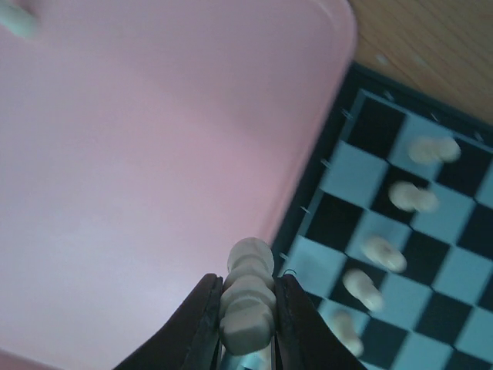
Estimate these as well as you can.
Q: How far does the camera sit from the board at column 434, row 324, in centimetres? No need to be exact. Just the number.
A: 20
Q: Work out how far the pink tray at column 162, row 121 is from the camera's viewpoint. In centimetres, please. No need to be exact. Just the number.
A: 19
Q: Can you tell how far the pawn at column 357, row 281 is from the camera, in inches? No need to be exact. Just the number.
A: 7
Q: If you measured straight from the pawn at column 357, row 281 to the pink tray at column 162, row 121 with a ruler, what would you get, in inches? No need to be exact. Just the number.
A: 6
